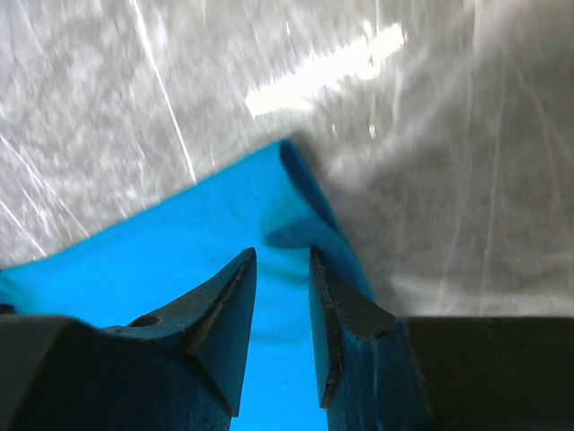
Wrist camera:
**Question:** How far off is the spot at (x=296, y=133) from whoever took this picture? Reply in plain English.
**Answer:** The range from the camera to the spot at (x=296, y=133) is 127 mm.

**Question:** So how far away from us is the spot at (x=290, y=18) in this picture? Reply in plain English.
**Answer:** In camera coordinates, the spot at (x=290, y=18) has a depth of 108 mm.

**Question:** Depth to the spot at (x=422, y=71), please. Reply in plain English.
**Answer:** The spot at (x=422, y=71) appears at a camera distance of 97 mm.

**Question:** Guess how far the spot at (x=514, y=186) is from the lens. Reply in plain English.
**Answer:** The spot at (x=514, y=186) lies at roughly 101 mm from the camera.

**Question:** Am I right that the spot at (x=18, y=59) is closer to the camera than the spot at (x=487, y=269), or not?
**Answer:** No.

**Question:** What's the depth to the spot at (x=50, y=21)? Reply in plain English.
**Answer:** From the viewpoint of this photo, the spot at (x=50, y=21) is 160 mm away.

**Question:** The spot at (x=18, y=59) from the spot at (x=422, y=71), distance? Reply in plain English.
**Answer:** As the crow flies, the spot at (x=18, y=59) to the spot at (x=422, y=71) is 211 mm.

**Question:** How far would I have to move to get from the spot at (x=514, y=186) to the spot at (x=290, y=18) in a straight line? Reply in plain English.
**Answer:** A straight line from the spot at (x=514, y=186) to the spot at (x=290, y=18) would be 83 mm long.

